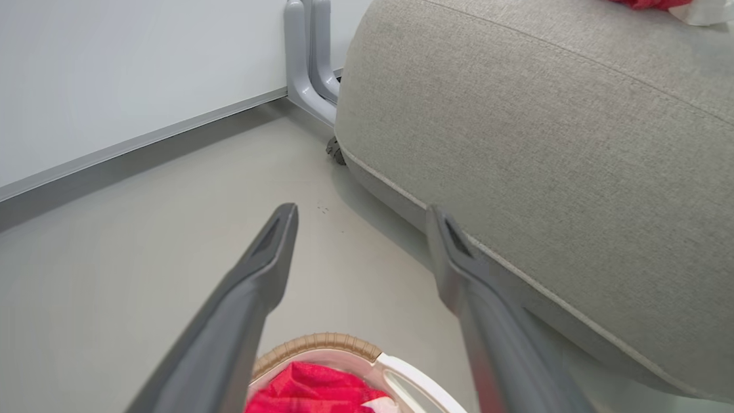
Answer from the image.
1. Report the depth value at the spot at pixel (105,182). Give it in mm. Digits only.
490
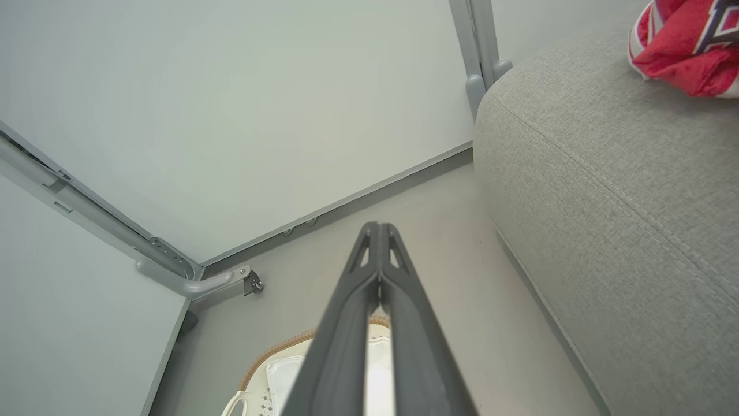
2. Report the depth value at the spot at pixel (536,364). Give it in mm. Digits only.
419
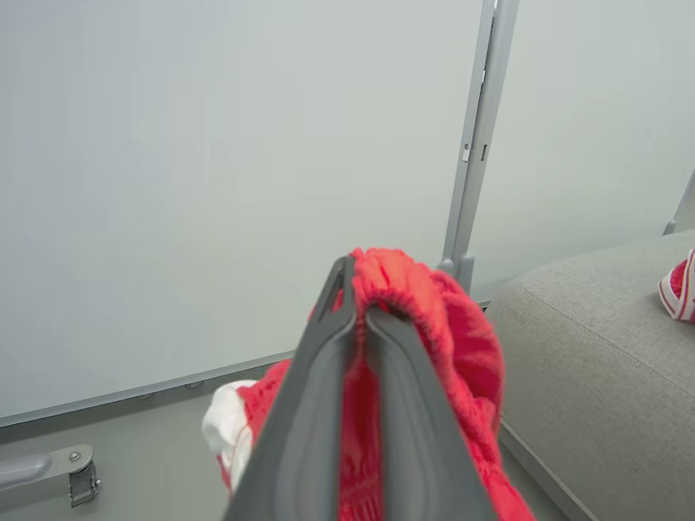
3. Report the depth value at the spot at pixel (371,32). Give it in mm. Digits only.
539
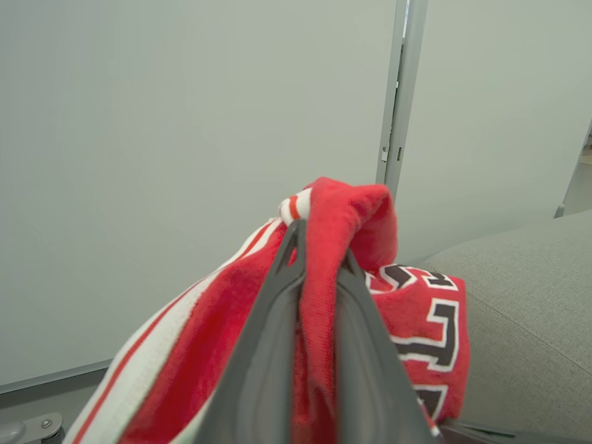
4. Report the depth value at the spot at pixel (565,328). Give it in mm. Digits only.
386
